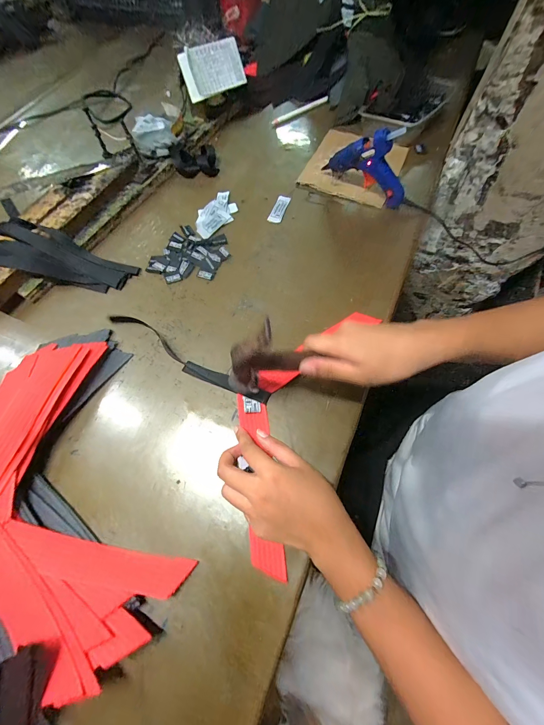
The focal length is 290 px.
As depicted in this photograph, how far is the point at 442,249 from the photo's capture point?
566 millimetres

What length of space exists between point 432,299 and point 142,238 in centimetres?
62.0

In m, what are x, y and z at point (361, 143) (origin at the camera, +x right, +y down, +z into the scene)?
(0.130, -0.317, 0.421)

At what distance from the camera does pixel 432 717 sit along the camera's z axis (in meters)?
0.21

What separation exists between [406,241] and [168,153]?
1.426ft

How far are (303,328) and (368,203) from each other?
268 millimetres

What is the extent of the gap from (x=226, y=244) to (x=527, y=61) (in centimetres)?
41.4

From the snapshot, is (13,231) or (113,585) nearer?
(113,585)

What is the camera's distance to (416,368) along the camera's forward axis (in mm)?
268

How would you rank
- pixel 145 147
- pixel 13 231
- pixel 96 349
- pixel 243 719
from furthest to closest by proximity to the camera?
pixel 145 147, pixel 13 231, pixel 96 349, pixel 243 719

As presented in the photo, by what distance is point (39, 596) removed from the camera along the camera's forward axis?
25.0cm

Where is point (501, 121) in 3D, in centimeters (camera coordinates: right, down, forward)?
(30.4, -31.9, 38.4)

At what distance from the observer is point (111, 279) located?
43.0 cm

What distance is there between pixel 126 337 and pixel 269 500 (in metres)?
0.28

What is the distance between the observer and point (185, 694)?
9.42 inches

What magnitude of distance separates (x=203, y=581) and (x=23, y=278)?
0.45 metres

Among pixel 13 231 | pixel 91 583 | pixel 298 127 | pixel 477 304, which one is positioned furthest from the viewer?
pixel 477 304

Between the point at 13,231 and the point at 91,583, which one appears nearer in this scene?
the point at 91,583

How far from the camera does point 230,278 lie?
42.7 centimetres

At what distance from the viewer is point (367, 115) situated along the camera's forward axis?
1.744 ft

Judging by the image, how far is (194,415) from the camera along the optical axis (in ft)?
1.14

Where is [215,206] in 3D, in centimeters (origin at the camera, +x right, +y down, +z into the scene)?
(-9.3, -25.8, 47.8)

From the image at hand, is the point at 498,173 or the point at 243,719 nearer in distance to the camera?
the point at 243,719
